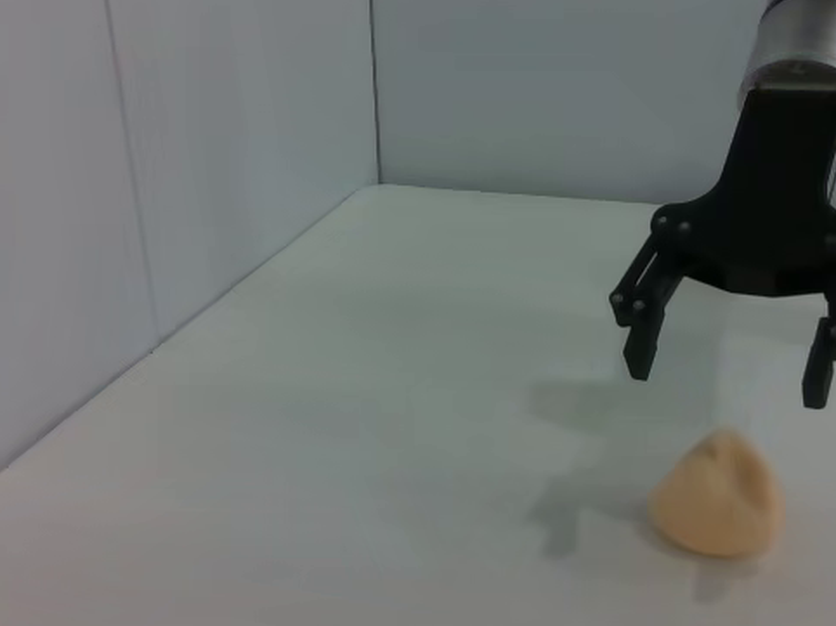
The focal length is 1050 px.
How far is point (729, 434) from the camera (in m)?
0.496
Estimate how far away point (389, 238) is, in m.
0.876
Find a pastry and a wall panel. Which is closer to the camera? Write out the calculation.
Pastry: at (717, 498), depth ≈ 47.8 cm
Wall panel: at (108, 174), depth ≈ 61.3 cm
Comparison: 47.8 < 61.3
Closer to the camera: pastry
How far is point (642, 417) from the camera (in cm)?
60.1
